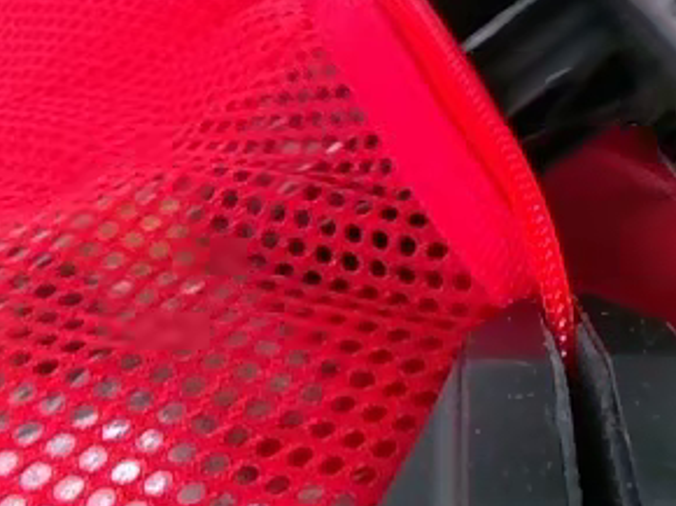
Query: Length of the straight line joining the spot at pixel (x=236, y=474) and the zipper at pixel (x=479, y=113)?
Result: ~0.053 metres.
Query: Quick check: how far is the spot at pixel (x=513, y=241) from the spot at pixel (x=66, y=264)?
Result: ~0.073 metres.
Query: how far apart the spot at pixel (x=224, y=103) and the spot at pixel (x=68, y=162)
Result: ~0.032 metres.
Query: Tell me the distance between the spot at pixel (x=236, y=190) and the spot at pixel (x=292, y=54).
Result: ~0.028 metres.
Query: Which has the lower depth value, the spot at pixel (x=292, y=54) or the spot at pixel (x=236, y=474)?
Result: The spot at pixel (x=236, y=474).
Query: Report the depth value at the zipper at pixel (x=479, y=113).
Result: ~0.111 metres.
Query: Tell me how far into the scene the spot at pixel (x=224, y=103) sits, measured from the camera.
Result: ~0.155 metres.
